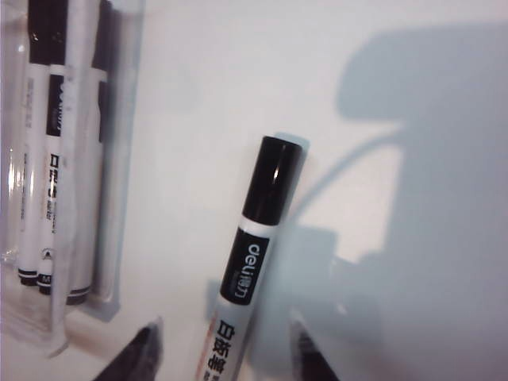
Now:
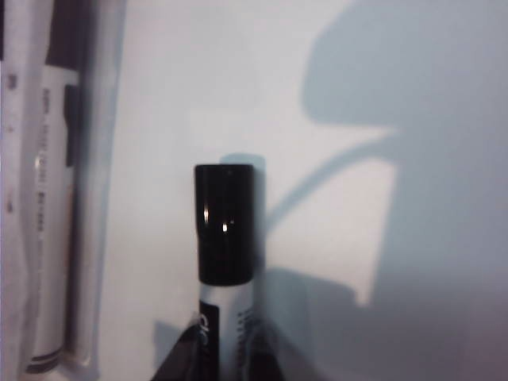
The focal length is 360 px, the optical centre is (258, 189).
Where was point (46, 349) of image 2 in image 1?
[81, 284]
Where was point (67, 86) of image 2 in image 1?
[100, 82]
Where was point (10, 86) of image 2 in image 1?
[70, 79]
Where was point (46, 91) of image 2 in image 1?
[88, 85]
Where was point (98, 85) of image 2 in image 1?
[122, 82]
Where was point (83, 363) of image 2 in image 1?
[106, 299]
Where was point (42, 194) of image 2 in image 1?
[83, 160]
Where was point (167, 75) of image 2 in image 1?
[174, 72]
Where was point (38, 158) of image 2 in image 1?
[81, 133]
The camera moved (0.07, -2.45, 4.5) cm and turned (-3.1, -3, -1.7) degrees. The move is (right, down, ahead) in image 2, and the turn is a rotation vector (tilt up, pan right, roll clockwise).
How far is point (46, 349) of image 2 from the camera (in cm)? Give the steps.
Same point in image 1: (81, 284)
Lens distortion: small
With the camera's turn undone = (81, 284) rotated by (3.1, 3, 1.7) degrees = (103, 257)
Parallax in y = 257 - 349 = -92 px
Pixels from centre = 257 - 189 = 68 px
Depth = (focal length * move down - pixels from centre * move ahead) / parallax = (360 * (-2.45) - 68 * 4.5) / (-92) = (-882 - 306) / (-92) = -1188 / (-92) = 12.9 cm
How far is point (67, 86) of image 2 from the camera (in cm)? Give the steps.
Same point in image 1: (100, 82)
Lens distortion: small
With the camera's turn undone = (100, 82) rotated by (3.1, 3, 1.7) degrees = (123, 59)
Parallax in x = 123 - 67 = 56 px
Pixels from centre = 123 - 258 = -135 px
Depth = (focal length * move right - pixels from centre * move ahead) / parallax = (360 * 0.07 - (-135) * 4.5) / 56 = (25.2 - (-607.5)) / 56 = 632.7 / 56 = 11.3 cm
